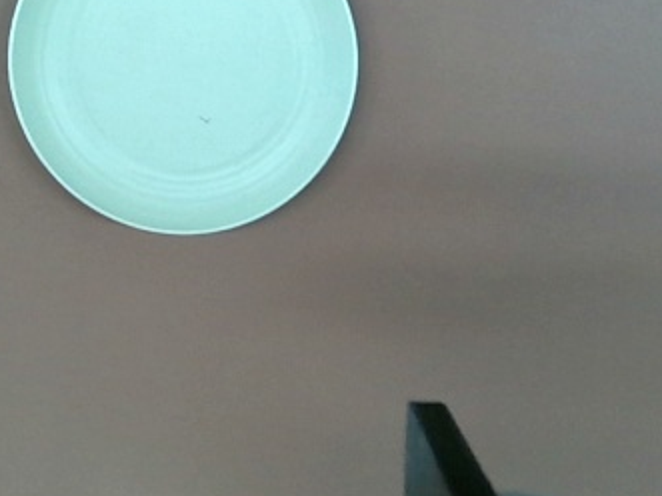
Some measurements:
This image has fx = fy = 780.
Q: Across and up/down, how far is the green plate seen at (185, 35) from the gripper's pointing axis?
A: Left: 20 mm, up: 86 mm
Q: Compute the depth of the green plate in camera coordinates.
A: About 508 mm
